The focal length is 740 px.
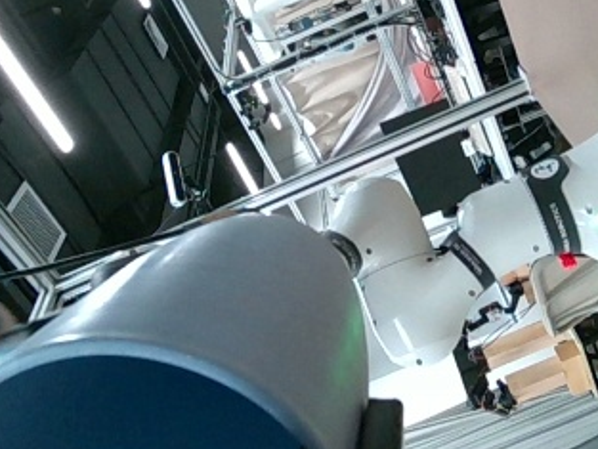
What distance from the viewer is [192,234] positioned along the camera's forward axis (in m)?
0.180

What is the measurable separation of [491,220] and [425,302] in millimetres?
134

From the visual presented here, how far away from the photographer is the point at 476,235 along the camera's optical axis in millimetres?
895

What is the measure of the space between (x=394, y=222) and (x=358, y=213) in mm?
45

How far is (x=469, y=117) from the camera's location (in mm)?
1612

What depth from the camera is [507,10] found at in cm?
145.5

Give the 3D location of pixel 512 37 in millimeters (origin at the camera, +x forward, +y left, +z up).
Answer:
(1504, -454, 398)

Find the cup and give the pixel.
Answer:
(172, 375)

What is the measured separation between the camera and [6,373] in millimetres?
134

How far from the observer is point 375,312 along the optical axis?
0.871m

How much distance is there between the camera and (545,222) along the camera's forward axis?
2.870ft

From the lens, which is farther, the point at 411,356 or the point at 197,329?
the point at 411,356

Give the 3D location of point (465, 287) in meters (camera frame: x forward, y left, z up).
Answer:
(0.882, -0.201, -0.076)

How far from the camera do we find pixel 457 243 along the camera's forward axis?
89.9 cm

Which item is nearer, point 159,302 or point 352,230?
point 159,302

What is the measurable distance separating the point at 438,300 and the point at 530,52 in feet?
2.436

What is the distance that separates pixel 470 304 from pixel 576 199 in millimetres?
181
